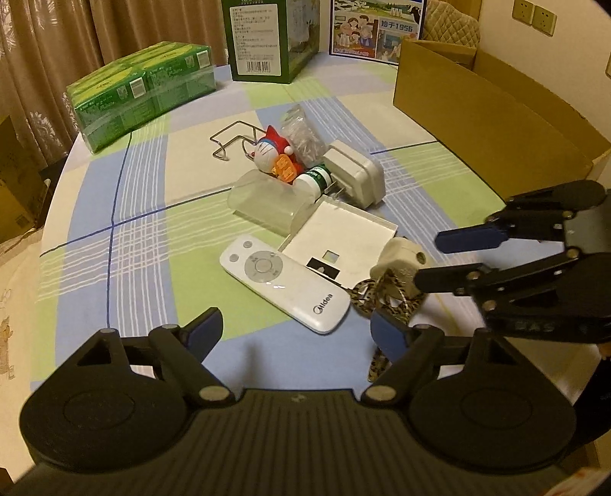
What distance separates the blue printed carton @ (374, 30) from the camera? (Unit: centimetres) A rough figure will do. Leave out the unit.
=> 53
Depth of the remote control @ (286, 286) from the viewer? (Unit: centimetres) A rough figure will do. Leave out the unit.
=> 23
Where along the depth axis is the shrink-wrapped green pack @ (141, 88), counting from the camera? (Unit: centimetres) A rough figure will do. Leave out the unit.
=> 37
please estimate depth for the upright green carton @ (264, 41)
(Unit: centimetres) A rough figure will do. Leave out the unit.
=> 43
